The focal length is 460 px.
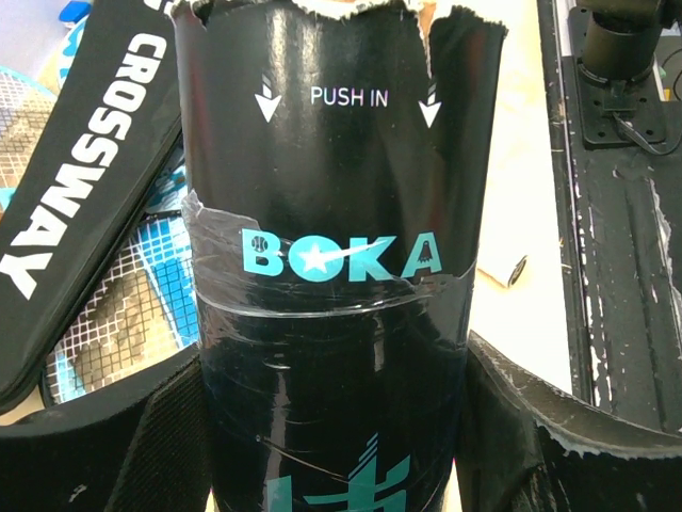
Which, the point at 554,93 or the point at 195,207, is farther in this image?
the point at 554,93

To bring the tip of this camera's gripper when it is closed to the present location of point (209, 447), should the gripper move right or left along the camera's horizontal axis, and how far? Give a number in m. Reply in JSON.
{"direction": "left", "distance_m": 0.027}

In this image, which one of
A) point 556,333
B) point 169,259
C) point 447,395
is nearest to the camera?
point 447,395

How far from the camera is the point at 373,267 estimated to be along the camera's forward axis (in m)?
0.078

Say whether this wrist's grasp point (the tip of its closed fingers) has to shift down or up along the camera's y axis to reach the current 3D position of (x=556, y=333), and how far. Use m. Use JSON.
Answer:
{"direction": "down", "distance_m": 0.033}

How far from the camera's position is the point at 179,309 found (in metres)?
0.410

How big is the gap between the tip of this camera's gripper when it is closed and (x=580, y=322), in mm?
265

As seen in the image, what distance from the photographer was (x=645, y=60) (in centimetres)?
39.9

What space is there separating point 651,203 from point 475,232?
0.363 m

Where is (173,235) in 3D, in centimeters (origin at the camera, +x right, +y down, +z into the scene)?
(-16.1, -2.0, 45.5)

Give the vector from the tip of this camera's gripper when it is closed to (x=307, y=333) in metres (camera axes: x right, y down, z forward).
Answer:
(-0.009, -0.013, -0.067)

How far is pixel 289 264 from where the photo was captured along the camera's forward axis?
7.8cm

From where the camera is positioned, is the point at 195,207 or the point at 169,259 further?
the point at 169,259

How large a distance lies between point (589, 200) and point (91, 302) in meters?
0.450

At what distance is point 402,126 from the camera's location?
0.072m

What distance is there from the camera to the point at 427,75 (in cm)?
7.1

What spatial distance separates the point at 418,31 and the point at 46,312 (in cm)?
42.1

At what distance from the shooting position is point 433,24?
0.069 metres

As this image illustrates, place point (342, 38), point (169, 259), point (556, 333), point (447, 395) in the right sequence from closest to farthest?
point (342, 38)
point (447, 395)
point (556, 333)
point (169, 259)

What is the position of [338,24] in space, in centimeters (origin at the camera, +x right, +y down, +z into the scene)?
(0.0, -3.3, 6.6)

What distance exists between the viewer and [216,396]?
0.090 m

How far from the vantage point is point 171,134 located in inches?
19.86

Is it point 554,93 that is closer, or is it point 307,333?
point 307,333

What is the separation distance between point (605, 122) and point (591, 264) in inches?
5.91

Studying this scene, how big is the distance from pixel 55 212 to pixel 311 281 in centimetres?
46.5

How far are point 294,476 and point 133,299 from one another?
1.223 ft

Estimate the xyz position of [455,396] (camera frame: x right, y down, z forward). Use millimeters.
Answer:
(23, 28, 89)
